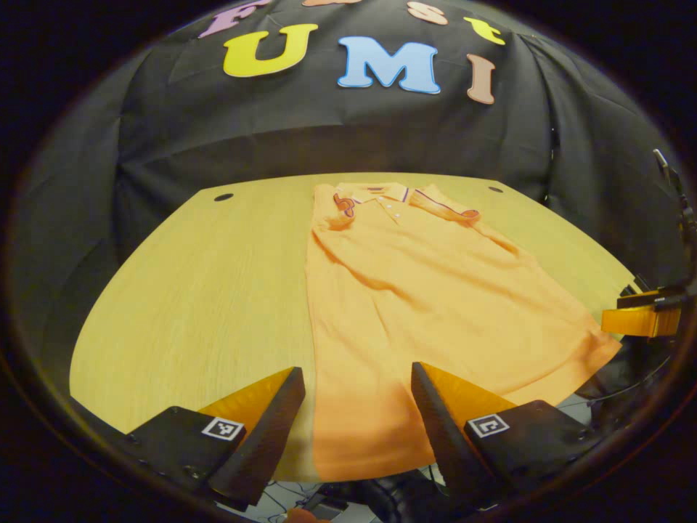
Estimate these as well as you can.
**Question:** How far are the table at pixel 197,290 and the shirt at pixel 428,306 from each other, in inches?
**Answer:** 12.2 inches

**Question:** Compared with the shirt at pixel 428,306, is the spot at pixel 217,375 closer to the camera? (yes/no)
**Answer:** yes

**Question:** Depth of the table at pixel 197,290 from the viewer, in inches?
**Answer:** 11.0 inches

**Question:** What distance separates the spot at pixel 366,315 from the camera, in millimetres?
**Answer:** 243 millimetres

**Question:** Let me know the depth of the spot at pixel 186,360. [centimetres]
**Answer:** 18.6 centimetres

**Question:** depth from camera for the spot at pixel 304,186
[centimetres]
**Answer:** 63.6 centimetres

